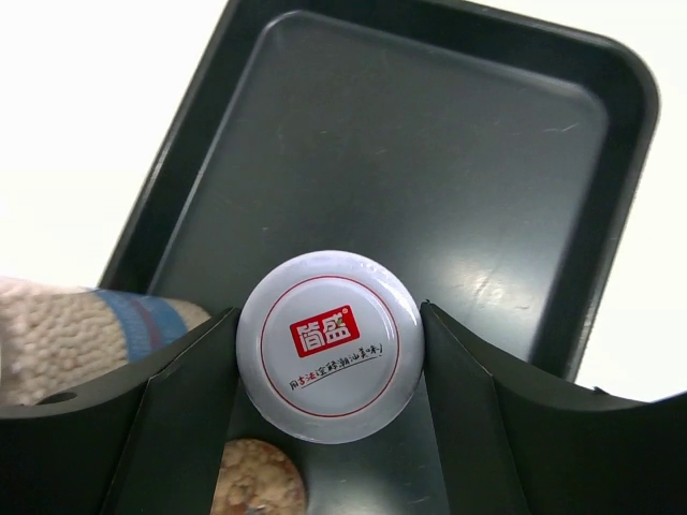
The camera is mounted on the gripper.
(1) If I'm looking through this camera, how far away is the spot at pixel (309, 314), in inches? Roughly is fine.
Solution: 5 in
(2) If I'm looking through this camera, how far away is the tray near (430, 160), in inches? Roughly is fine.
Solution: 9 in
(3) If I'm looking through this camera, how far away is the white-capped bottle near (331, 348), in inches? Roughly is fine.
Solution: 5 in
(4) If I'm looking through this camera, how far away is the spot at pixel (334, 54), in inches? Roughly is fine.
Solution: 10 in
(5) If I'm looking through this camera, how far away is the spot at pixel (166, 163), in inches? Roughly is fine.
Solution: 9 in
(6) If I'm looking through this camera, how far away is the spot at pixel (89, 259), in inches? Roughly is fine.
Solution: 10 in
